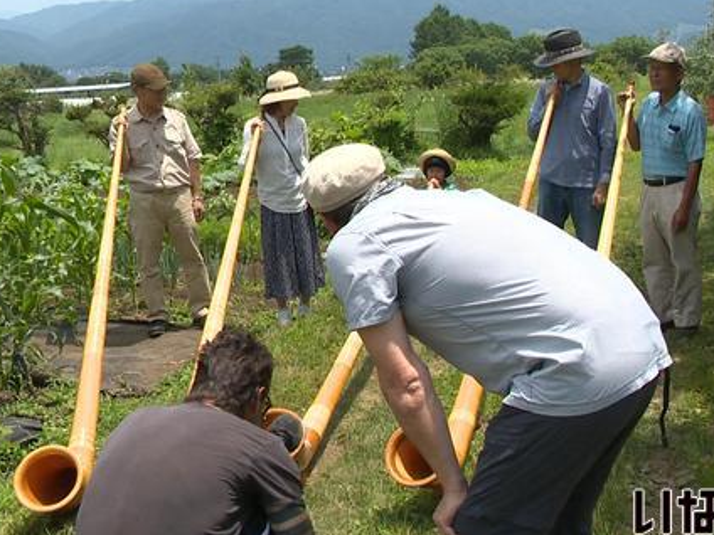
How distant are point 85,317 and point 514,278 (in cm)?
509

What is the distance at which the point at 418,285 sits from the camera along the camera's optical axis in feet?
7.18

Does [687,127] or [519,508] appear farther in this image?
[687,127]

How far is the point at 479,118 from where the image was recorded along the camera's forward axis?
15658 millimetres

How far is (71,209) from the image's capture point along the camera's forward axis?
22.0ft

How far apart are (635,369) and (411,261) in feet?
1.93

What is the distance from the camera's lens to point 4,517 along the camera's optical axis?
3.92m

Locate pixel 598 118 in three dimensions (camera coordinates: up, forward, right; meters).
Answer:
(0.87, 5.40, 1.41)

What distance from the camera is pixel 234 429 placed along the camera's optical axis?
7.59ft

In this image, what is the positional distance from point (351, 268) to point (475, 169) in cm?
1200

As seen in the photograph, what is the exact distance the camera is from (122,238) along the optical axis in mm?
7141

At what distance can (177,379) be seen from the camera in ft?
17.9

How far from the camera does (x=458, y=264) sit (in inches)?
84.5

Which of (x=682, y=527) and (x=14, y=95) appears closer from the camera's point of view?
(x=682, y=527)

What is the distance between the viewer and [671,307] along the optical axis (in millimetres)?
5638

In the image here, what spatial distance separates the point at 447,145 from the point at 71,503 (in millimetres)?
13056

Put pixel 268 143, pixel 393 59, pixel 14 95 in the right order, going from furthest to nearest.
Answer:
pixel 393 59
pixel 14 95
pixel 268 143

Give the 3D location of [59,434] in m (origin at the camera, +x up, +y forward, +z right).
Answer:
(-0.81, 4.62, -1.44)

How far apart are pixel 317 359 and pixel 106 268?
1309 millimetres

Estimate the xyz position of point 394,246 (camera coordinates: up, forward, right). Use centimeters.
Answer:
(5, 216, 9)

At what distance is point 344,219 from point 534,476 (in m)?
0.79

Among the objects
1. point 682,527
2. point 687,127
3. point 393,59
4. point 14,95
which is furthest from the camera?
point 393,59

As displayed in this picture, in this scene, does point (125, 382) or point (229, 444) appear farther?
point (125, 382)
